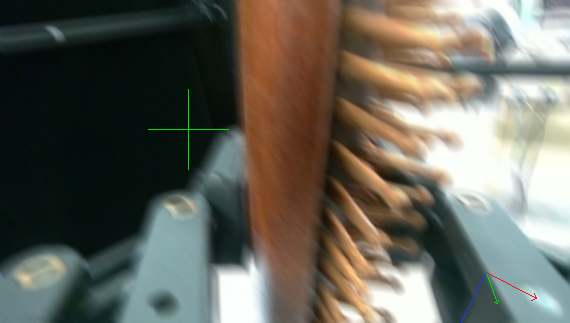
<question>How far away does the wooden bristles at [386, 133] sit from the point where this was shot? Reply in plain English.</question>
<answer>It's 6.8 cm away.</answer>
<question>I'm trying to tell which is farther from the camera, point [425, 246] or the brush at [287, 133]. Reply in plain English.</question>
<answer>My answer is point [425, 246].</answer>
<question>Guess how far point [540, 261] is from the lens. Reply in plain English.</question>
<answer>Roughly 6.0 cm from the viewpoint.</answer>
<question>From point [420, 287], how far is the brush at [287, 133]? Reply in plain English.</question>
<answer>42.1 cm or so.</answer>
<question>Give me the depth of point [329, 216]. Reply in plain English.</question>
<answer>Its depth is about 8.4 cm.</answer>
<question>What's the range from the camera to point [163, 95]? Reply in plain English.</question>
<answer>Somewhere near 122.5 cm.</answer>
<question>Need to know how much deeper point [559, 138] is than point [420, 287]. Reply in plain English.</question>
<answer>Point [559, 138] is 75.7 cm farther back.</answer>
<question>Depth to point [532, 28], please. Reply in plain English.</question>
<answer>It's about 135.8 cm away.</answer>
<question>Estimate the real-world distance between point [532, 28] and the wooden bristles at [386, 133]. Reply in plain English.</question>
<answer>176.2 cm</answer>
